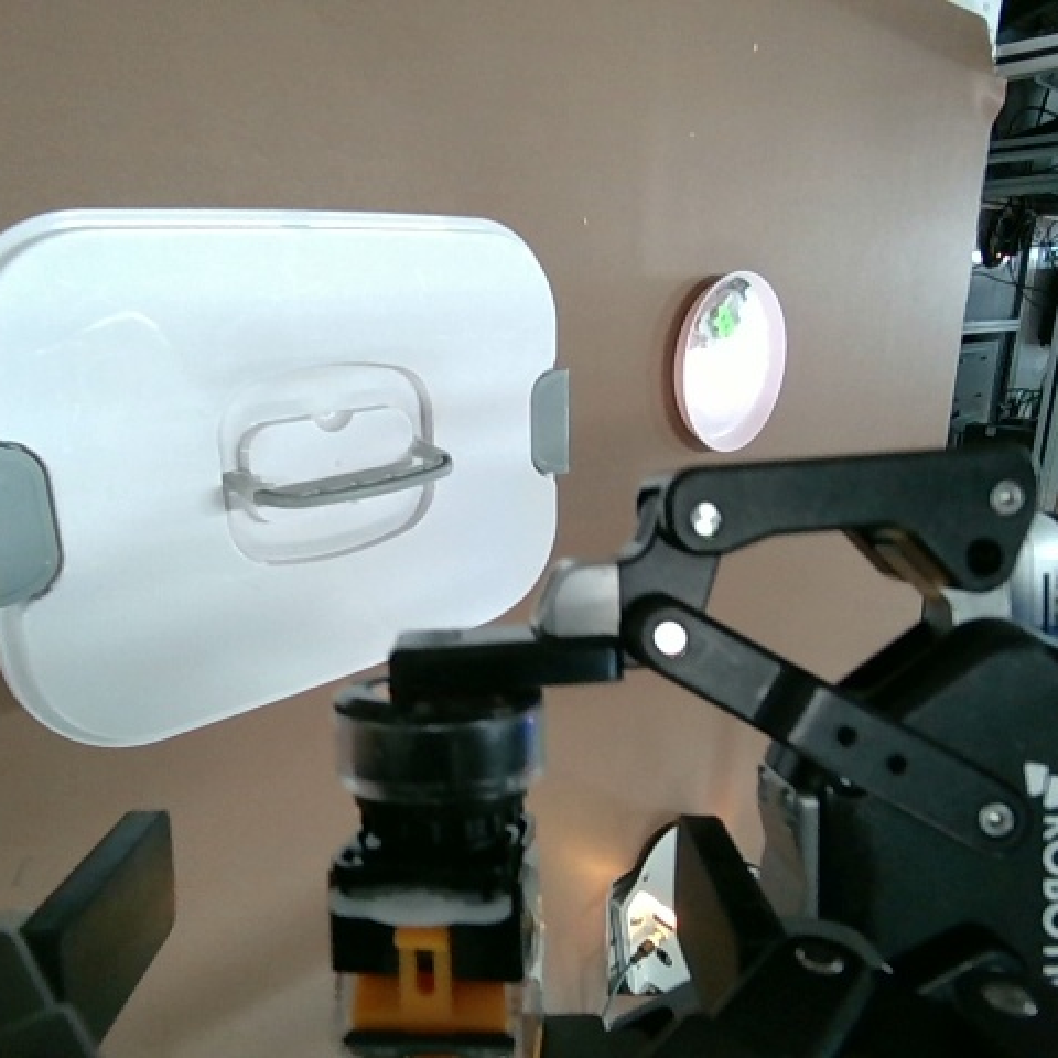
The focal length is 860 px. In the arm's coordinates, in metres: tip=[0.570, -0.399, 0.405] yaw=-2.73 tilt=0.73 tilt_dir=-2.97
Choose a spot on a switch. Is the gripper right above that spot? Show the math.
Switch: at (430, 884)
Where the gripper would land: (422, 861)
Error right in the image ≈ -0.004 m
Error up in the image ≈ 0.001 m
Image right, in the arm's axes = (cos(yaw), sin(yaw)) = (cos(-2.73), sin(-2.73)) = (-0.916, -0.400)
Image up, in the arm's axes = (-sin(yaw), cos(yaw)) = (0.400, -0.916)
Move = error right × image right + error up × image up = -0.004 × (-0.916, -0.400) + 0.001 × (0.400, -0.916) = (0.004, 0.001) m
Goal = tip + move = (0.570, -0.399) + (0.004, 0.001) = (0.574, -0.398) m
Distance to move = √(0.004² + 0.001²) = 0.004 m
Lined up (within 0.02 m)? 0.004 < 0.02, so yes
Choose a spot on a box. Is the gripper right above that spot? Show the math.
Box: at (208, 355)
Where the gripper would land: (422, 861)
Error right in the image ≈ 0.077 m (measured in the arm's xy plane; from this camera angle, the point appears left of the landing spot)
Error up in the image ≈ 0.089 m
Image right, in the arm's axes = (cos(yaw), sin(yaw)) = (cos(-2.73), sin(-2.73)) = (-0.916, -0.400)
Image up, in the arm's axes = (-sin(yaw), cos(yaw)) = (0.400, -0.916)
Move = error right × image right + error up × image up = 0.077 × (-0.916, -0.400) + 0.089 × (0.400, -0.916) = (-0.035, -0.112) m
Goal = tip + move = (0.570, -0.399) + (-0.035, -0.112) = (0.535, -0.511) m
Distance to move = √((-0.035)² + (-0.112)²) = 0.117 m
Lined up (within 0.02 m)? 0.117 ≥ 0.02, so no
